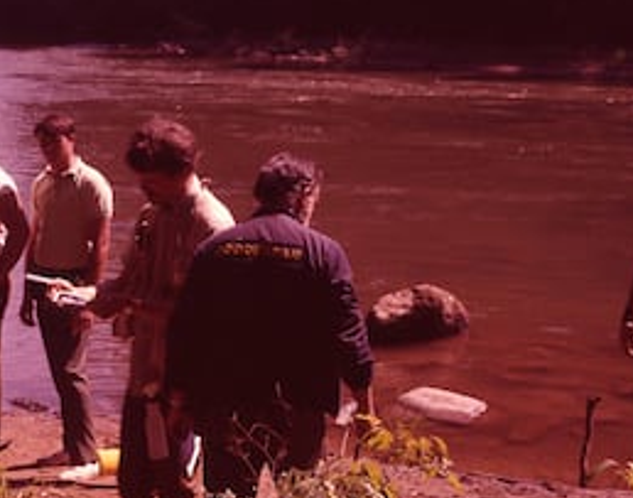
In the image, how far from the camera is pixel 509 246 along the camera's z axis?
1486cm

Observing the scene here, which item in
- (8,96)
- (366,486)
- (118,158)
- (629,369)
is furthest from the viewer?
(8,96)

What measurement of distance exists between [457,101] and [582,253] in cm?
1446

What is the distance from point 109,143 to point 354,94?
8.58 metres

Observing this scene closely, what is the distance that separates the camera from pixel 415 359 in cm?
1024

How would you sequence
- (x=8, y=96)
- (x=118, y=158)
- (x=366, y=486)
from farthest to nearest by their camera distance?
(x=8, y=96), (x=118, y=158), (x=366, y=486)

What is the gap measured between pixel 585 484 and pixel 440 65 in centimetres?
3095

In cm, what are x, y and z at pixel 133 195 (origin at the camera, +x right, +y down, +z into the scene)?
(-242, -71, 1738)

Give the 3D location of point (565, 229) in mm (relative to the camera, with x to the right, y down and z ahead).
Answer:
(2908, -243, 15923)

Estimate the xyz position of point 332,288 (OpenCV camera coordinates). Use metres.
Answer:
(0.05, 0.12, 4.30)

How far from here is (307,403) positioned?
4377 mm

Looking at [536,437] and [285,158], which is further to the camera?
[536,437]

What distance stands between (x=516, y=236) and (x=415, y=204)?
2.19m

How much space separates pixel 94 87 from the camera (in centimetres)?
3148

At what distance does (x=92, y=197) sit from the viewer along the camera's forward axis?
642cm

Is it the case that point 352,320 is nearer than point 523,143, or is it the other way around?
point 352,320

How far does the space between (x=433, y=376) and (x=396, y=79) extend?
79.1 feet

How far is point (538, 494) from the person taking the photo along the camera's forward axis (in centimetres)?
693

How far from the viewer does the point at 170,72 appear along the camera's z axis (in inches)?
1399

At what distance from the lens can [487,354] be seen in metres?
10.5

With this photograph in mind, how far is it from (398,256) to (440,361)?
4283 millimetres

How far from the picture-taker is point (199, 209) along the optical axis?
474 centimetres

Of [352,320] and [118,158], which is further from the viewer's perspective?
[118,158]
